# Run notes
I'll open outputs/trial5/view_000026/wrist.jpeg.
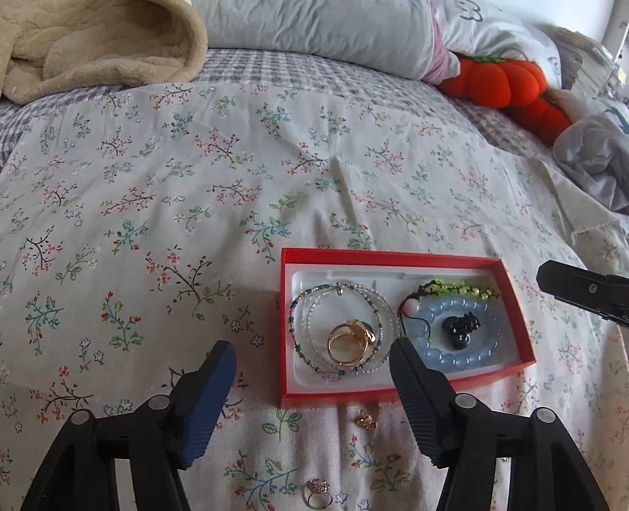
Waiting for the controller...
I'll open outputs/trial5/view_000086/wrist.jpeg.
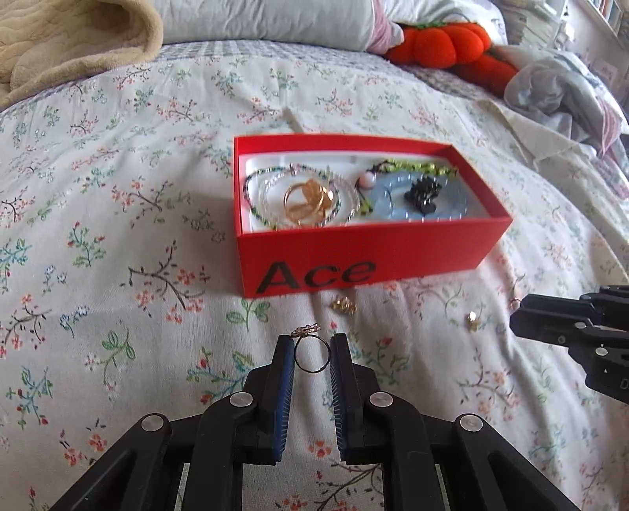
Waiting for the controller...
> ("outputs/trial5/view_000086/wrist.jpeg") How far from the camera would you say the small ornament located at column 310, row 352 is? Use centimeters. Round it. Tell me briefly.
I'd estimate 16 cm.
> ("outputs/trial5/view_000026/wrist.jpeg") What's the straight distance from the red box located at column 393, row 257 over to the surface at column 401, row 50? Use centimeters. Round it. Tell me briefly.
About 58 cm, straight-line.
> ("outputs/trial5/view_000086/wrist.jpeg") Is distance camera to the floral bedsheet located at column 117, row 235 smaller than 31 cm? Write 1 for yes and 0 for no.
1
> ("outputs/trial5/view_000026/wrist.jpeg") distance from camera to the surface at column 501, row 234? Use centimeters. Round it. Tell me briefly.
It's about 32 cm away.
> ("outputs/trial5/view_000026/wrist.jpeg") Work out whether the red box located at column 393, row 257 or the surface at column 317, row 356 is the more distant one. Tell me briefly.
the red box located at column 393, row 257
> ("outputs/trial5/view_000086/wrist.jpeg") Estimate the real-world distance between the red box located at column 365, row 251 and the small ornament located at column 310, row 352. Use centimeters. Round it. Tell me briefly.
Around 6 cm.
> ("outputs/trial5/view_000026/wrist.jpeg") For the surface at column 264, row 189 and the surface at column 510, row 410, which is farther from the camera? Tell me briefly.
The surface at column 264, row 189 is deeper.
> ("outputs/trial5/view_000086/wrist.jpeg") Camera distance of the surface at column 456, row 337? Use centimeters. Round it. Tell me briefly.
The surface at column 456, row 337 sits about 17 cm away.
